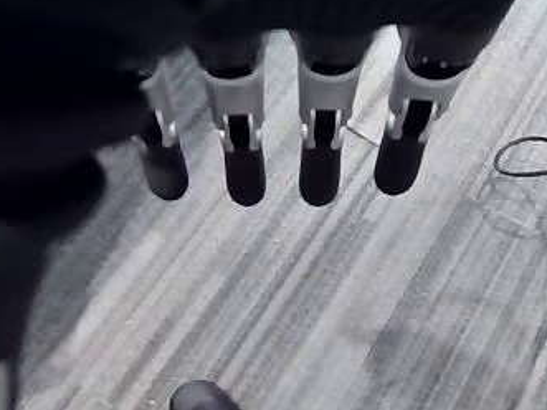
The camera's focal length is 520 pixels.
### Depth of the surface at column 99, row 222 from the viewer? Tell me briefly.
I'd estimate 67.6 cm.

### Quick one: depth of the surface at column 78, row 316? Tell me briefly.
Maybe 61.6 cm.

### Give me the range from the camera to the surface at column 529, row 372. Tell me briefly.
57.2 cm.

### Next: the surface at column 346, row 300 or the surface at column 27, row 283, which is closer to the camera? Tell me briefly.
The surface at column 27, row 283 is nearer the lens.

### Depth reading at the surface at column 313, row 389? Tell me briefly.
It's 56.8 cm away.

### Depth estimate for the surface at column 359, row 14, please. Tell me briefly.
About 8.2 cm from the camera.

